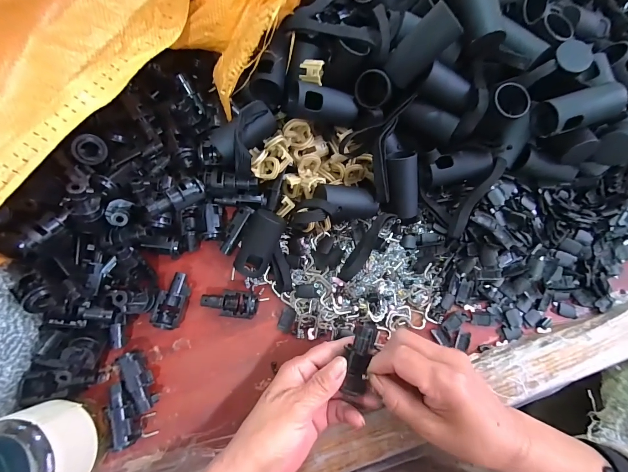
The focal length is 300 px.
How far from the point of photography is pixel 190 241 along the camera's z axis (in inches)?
11.86

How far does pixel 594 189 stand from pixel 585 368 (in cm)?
18.0

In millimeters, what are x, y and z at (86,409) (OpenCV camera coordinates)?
(-198, 151, 258)

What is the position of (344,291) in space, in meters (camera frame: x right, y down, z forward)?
(0.030, 0.055, 0.294)

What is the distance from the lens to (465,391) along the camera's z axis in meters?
0.20

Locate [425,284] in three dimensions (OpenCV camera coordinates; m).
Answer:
(0.112, 0.048, 0.296)

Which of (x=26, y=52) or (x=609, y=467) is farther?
(x=26, y=52)

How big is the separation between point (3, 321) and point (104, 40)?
0.813 ft

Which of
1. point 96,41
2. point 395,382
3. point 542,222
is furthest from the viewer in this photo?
point 542,222

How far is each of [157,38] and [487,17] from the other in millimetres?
281

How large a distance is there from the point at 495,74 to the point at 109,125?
37.7 cm

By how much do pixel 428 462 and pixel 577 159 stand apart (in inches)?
12.72

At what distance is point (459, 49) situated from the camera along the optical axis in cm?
26.9

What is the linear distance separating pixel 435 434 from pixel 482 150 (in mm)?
247

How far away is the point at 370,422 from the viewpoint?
268 millimetres

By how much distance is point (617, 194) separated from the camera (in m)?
0.30

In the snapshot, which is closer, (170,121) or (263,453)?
(263,453)

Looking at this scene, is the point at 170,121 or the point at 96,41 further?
the point at 170,121

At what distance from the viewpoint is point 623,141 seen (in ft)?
0.89

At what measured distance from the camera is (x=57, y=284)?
252mm

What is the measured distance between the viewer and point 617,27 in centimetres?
32.3

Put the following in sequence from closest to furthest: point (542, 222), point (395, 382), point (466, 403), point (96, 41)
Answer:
1. point (466, 403)
2. point (395, 382)
3. point (96, 41)
4. point (542, 222)

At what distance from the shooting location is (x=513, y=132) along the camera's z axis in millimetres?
286
